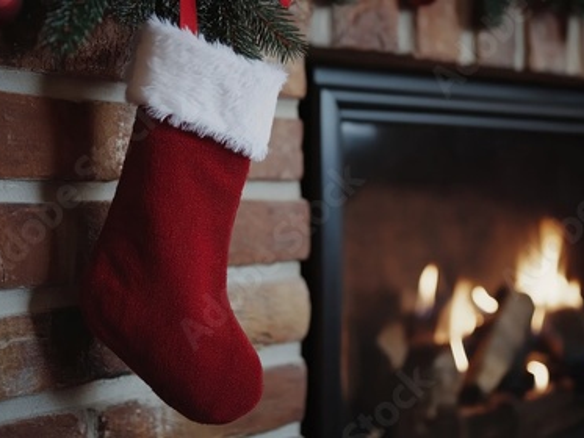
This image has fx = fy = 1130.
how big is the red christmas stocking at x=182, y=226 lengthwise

0.42 m or so.

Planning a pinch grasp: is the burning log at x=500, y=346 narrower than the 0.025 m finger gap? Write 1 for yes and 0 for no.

0

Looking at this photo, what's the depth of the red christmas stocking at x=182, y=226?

1.29 m, roughly.

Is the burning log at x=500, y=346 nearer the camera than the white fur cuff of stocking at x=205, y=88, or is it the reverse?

The white fur cuff of stocking is closest.

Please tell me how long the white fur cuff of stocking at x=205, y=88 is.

It comes to about 0.17 m.

